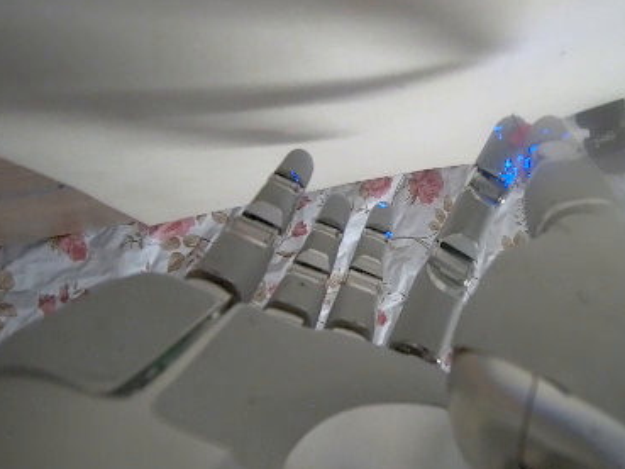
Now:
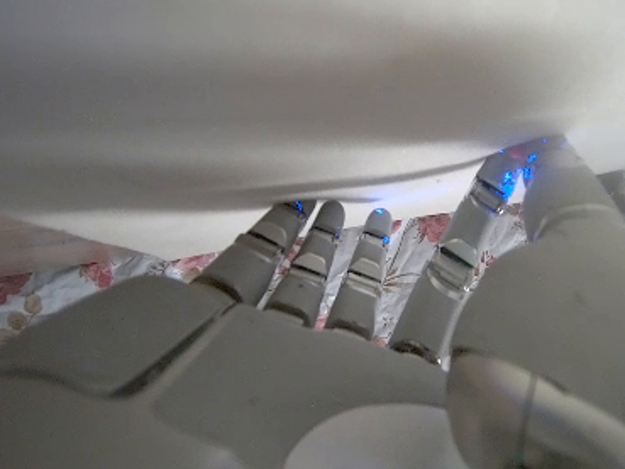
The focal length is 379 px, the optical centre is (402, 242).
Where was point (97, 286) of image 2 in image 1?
[72, 260]
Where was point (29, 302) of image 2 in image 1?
[0, 278]
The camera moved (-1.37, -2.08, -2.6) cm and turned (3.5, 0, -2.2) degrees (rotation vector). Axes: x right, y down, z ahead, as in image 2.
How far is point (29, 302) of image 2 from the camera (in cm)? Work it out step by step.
In image 1: (0, 278)
Lens distortion: small
Corrected for the turn = (0, 278) rotated by (-3.5, 0, 2.2) degrees = (-4, 286)
Shift in x = -4 - 29 = -33 px
Pixels from centre = -4 - 402 = -406 px
Depth = (focal length * move right - pixels from centre * move ahead) / shift = (379 * (-1.37) - (-406) * (-2.6)) / (-33) = (-519.23 - 1055.6) / (-33) = -1574.83 / (-33) = 47.7 cm
